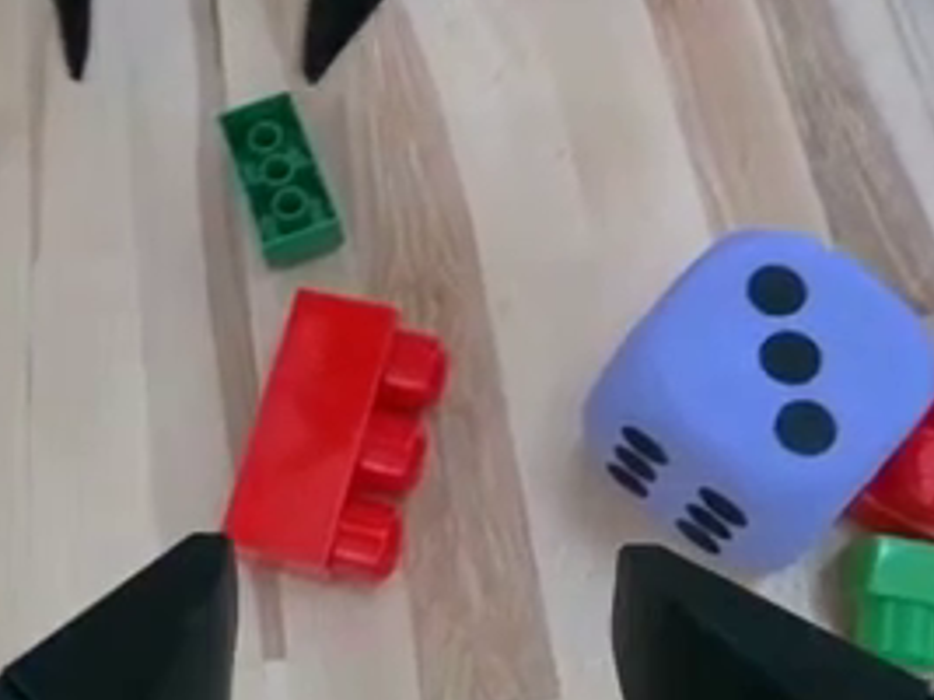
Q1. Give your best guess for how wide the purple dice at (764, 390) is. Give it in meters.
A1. That'd be about 0.099 meters.

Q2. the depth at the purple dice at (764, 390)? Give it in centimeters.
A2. 32.5 centimeters.

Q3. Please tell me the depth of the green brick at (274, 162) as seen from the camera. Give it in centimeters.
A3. The camera is 43.9 centimeters from the green brick at (274, 162).

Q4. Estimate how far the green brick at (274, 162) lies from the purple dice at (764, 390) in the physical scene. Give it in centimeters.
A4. Roughly 20.4 centimeters in a straight line.

